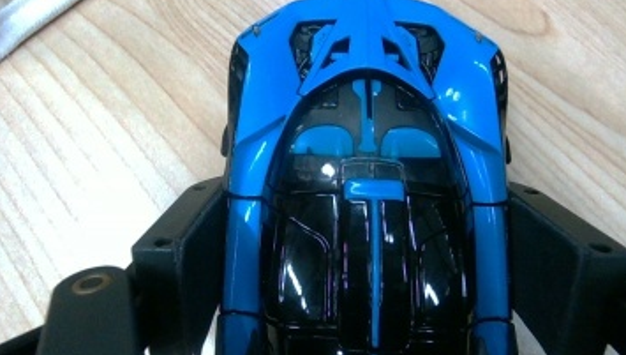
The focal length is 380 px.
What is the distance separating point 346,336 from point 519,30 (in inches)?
4.28

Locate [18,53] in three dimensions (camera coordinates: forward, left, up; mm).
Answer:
(124, 94, 39)

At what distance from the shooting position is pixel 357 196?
0.232ft

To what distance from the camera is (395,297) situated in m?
0.067

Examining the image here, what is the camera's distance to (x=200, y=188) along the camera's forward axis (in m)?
0.083

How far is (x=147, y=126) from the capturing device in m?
0.116

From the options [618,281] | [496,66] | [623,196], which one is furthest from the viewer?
[623,196]

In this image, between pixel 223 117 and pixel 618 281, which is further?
pixel 223 117

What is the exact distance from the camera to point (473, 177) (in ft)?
0.247

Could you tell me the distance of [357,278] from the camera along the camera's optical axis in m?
0.068

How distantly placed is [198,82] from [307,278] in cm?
7.6

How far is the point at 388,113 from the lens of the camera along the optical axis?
0.078 m

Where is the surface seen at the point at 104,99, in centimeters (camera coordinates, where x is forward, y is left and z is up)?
(11.9, 6.4, 2.4)

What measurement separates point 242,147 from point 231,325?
0.034 m

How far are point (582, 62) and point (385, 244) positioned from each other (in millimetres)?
97

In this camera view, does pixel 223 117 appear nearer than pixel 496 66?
No

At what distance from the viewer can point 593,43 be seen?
0.118m

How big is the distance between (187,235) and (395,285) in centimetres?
3.7

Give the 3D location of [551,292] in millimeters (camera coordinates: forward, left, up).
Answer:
(66, -42, -20)

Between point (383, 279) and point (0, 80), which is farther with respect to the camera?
point (0, 80)

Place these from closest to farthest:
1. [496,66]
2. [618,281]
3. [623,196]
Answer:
[618,281], [496,66], [623,196]

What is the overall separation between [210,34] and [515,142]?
0.325ft

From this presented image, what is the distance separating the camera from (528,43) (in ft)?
0.390
